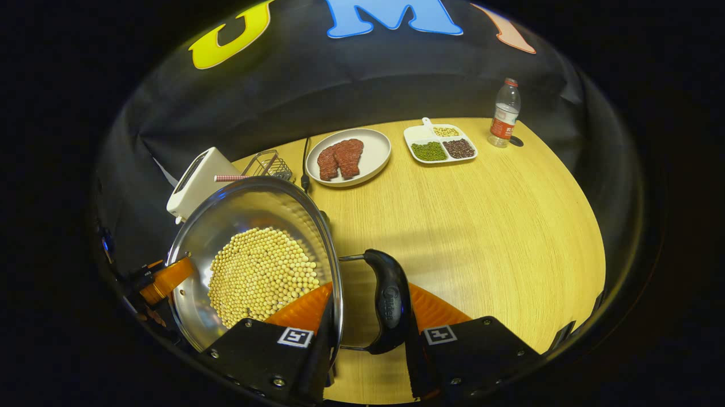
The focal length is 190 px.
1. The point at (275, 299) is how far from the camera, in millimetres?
158 millimetres
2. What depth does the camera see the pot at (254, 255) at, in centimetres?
19.9 centimetres
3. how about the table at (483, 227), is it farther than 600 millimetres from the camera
No
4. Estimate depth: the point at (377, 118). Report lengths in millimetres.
495 millimetres
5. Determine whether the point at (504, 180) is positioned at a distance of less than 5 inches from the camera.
No
